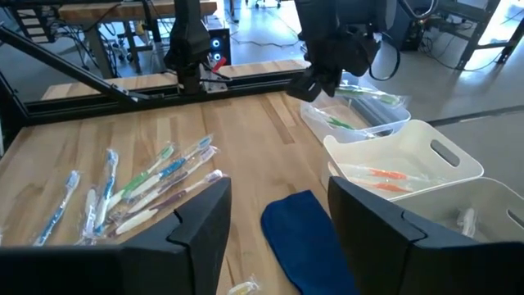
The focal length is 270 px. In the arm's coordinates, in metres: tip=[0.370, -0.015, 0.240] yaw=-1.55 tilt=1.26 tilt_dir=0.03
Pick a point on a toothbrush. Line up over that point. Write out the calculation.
Toothbrush: pixel (184, 192)
Going straight down, the gripper lands: below the picture
Offset right in the picture ~ -0.143 m
Offset up in the picture ~ 0.213 m
Picture right, in the arm's axes = (cos(yaw), sin(yaw)) = (cos(-1.55), sin(-1.55)) = (0.021, -1.000)
Picture up, in the arm's axes = (-sin(yaw), cos(yaw)) = (1.000, 0.021)
Move = offset right * picture right + offset up * picture up = -0.143 * (0.021, -1.000) + 0.213 * (1.000, 0.021) = (0.210, 0.147) m
New position = tip + move = (0.370, -0.015) + (0.210, 0.147) = (0.580, 0.132) m
Length of the move = sqrt(0.210**2 + 0.147**2) = 0.256 m
Lined up to begin with (within 0.02 m)? 0.256 >= 0.02, so no
